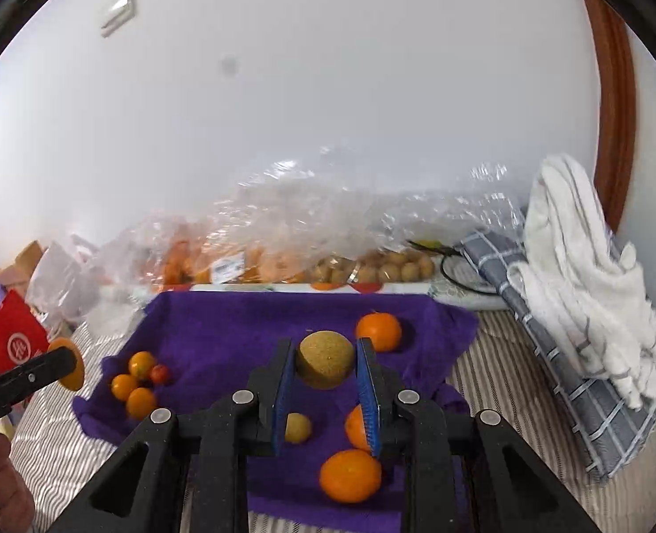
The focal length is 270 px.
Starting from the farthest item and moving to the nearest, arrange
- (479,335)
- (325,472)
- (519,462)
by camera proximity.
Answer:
1. (479,335)
2. (325,472)
3. (519,462)

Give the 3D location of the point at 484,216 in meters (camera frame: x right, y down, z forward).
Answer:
(0.157, -0.052, 0.239)

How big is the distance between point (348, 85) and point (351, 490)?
409 mm

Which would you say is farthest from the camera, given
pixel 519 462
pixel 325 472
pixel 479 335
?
pixel 479 335

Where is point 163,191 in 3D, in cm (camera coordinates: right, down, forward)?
(-29.2, -13.5, 40.9)

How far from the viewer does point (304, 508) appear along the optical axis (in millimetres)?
134

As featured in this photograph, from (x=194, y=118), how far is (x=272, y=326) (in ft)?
1.063

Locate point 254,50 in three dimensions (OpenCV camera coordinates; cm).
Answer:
(-9.7, -29.0, 27.1)

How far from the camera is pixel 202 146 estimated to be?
359 millimetres

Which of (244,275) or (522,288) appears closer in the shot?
(522,288)

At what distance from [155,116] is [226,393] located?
0.419 metres

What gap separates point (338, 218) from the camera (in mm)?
335

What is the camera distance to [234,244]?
1.221 feet

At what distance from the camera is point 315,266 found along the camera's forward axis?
13.44 inches

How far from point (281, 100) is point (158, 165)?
0.243m

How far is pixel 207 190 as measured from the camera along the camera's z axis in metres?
0.401

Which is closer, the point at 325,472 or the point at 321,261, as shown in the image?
the point at 325,472

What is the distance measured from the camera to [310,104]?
1.036 feet

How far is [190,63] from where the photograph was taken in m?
0.278

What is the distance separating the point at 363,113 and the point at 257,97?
146 millimetres

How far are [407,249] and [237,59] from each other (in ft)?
1.149

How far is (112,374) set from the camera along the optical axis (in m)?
0.211

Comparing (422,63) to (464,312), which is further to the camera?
(422,63)
